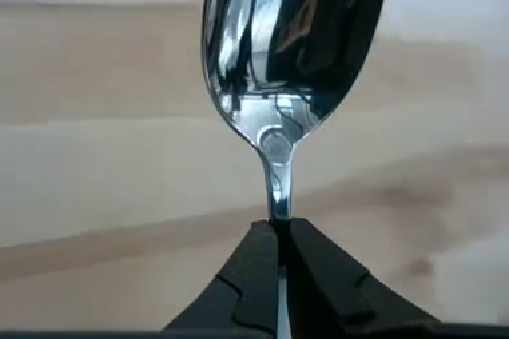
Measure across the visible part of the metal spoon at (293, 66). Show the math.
Real size ~ 3.8 cm
Endpoints: (202, 48), (354, 79)
Size in pixels = sqrt((354 - 202)**2 + (79 - 48)**2) = 155 px
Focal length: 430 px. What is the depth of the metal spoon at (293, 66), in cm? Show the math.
Depth = focal length * real size / size in pixels = 430 * 3.8 / 155 = 10.5 cm
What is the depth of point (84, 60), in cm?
17.9
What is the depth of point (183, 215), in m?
0.18
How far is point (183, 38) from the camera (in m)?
0.20
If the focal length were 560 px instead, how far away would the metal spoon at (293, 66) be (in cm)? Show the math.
Depth = focal length * real size / size in pixels = 560 * 3.8 / 155 = 13.7 cm
